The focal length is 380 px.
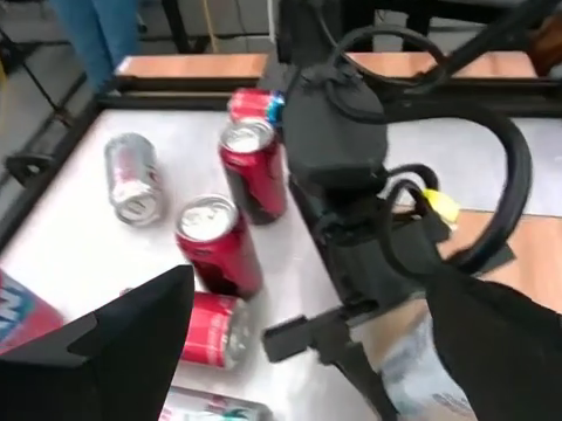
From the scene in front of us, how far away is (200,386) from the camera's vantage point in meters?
0.357

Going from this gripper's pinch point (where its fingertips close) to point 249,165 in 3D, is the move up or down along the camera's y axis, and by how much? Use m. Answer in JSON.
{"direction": "up", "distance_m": 0.065}

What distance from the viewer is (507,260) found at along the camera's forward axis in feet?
0.836

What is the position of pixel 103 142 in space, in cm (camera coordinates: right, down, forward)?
(-28.6, -11.0, 60.2)

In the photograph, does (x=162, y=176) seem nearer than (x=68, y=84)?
Yes

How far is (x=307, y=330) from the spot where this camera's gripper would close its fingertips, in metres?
0.151

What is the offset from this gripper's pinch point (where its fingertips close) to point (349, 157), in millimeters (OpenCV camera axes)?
(31, -50, 106)

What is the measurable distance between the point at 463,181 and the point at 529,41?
349 mm

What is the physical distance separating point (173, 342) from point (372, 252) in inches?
6.03

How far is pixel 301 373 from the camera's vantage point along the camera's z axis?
14.00 inches

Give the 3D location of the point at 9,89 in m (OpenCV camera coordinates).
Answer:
(-1.748, -0.781, 2.386)

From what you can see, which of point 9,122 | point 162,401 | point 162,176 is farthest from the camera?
point 9,122

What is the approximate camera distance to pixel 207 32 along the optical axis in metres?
2.398

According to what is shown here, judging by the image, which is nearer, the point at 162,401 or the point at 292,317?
the point at 162,401

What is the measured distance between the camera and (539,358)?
0.220ft

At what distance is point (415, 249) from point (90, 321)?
0.594 ft

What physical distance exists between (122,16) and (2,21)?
2.373 metres

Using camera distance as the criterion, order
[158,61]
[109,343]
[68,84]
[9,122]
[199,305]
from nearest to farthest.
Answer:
[109,343]
[199,305]
[158,61]
[9,122]
[68,84]

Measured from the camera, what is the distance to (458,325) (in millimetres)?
91

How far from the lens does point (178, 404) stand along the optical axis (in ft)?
0.979

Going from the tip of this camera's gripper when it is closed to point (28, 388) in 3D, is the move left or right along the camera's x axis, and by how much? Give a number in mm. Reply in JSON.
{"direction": "left", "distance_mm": 38}

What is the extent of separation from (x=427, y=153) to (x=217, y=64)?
1.362 feet

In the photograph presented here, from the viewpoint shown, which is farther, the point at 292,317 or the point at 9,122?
the point at 9,122

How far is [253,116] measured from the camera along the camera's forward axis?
520 millimetres

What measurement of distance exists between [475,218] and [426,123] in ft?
0.689

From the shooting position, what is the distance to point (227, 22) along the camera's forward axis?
97.26 inches

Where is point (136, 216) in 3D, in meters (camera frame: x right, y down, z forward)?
(-0.179, 0.008, 0.465)
